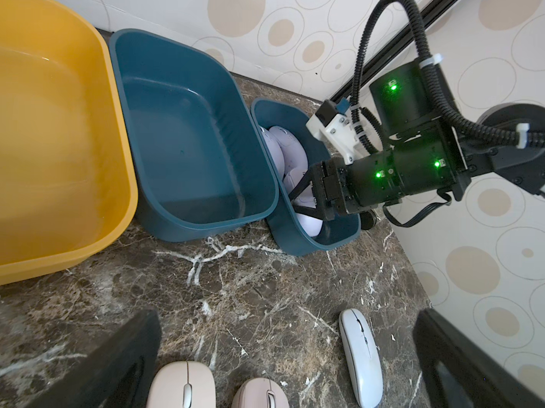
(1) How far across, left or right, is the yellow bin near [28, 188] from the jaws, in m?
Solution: Left: 0.216 metres
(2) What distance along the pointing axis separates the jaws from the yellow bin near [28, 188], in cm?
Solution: 12.8 centimetres
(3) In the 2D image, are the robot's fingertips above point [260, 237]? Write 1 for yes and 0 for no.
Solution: 0
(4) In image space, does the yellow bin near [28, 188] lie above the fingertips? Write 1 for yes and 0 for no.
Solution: 1
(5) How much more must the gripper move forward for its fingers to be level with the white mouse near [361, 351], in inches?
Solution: 5.9 inches
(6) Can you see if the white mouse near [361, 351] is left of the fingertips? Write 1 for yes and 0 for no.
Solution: 0
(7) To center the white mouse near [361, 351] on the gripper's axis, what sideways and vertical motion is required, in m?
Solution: Right: 0.103 metres, down: 0.264 metres
